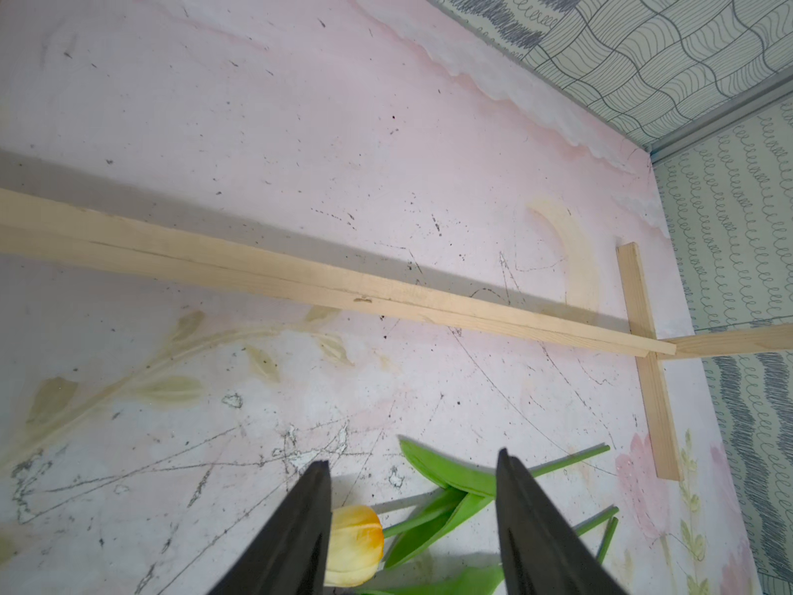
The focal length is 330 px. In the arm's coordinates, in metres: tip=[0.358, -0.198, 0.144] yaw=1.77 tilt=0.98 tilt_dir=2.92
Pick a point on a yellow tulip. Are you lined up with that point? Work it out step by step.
Yellow tulip: at (355, 541)
Where the gripper would land if lowered vertically: (304, 458)
Gap right in the image ≈ 0.023 m
Gap up in the image ≈ -0.035 m
Image right, in the arm's axes = (cos(yaw), sin(yaw)) = (cos(1.77), sin(1.77)) = (-0.198, 0.980)
Image up, in the arm's axes = (-sin(yaw), cos(yaw)) = (-0.980, -0.198)
Move = gap right * image right + gap up * image up = 0.023 * (-0.198, 0.980) + (-0.035) * (-0.980, -0.198) = (0.030, 0.029) m
New position = tip + move = (0.358, -0.198) + (0.030, 0.029) = (0.388, -0.169) m
Length of the move = sqrt(0.030^2 + 0.029^2) = 0.042 m
Lined up (within 0.02 m)? 0.042 >= 0.02, so no
